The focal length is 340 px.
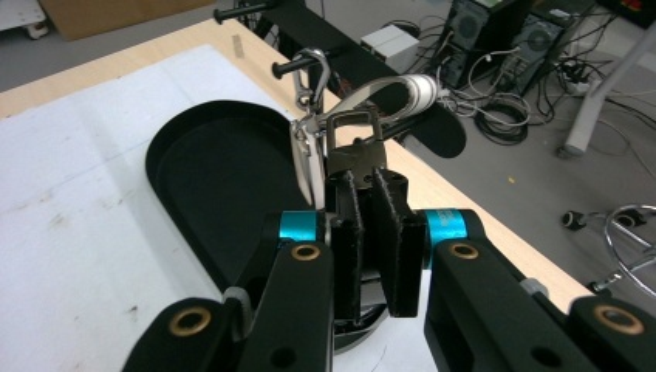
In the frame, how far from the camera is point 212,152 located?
37.1 centimetres

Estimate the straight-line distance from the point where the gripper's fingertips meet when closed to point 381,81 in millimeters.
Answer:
78

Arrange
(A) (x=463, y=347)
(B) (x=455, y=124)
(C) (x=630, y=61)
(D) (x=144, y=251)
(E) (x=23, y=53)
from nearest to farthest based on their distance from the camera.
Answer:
(A) (x=463, y=347), (B) (x=455, y=124), (D) (x=144, y=251), (C) (x=630, y=61), (E) (x=23, y=53)

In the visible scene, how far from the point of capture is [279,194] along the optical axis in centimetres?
34.5

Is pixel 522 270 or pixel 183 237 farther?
pixel 522 270

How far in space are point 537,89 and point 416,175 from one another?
1.459 m

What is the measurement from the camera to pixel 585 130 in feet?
4.175

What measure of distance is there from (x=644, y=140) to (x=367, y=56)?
1749mm

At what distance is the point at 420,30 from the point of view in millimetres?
1746

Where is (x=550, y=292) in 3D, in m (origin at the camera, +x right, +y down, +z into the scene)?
(0.218, 0.104, 0.327)

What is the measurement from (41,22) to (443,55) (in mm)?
1760

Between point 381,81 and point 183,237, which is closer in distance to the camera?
point 381,81

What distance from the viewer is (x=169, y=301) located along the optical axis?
0.281 metres

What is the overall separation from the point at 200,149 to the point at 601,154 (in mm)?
1531

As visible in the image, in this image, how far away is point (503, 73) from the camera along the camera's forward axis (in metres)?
1.427

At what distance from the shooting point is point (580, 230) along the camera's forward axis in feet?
3.604

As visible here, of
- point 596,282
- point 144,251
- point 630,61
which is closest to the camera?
point 144,251

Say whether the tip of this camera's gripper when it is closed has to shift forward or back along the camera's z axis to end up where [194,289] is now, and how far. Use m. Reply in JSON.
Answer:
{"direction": "forward", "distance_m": 0.175}

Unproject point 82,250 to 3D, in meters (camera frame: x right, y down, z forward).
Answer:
(-0.222, 0.059, 0.302)

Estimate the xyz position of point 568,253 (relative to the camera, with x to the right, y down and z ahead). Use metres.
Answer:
(0.756, 0.213, 1.048)

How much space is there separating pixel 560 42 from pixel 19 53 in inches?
87.73

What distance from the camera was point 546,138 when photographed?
4.387ft

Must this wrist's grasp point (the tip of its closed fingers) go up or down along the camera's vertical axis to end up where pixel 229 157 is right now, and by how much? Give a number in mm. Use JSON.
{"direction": "up", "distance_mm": 37}

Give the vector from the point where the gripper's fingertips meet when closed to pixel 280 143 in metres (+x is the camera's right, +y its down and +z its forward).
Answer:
(-0.062, -0.054, 0.270)

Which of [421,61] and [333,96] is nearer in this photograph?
[333,96]

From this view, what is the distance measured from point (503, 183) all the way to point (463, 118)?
12.88 inches

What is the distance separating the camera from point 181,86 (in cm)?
43.8
